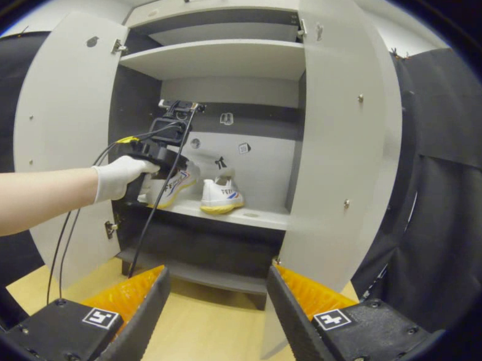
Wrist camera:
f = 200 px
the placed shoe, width approximately 3.6 inches
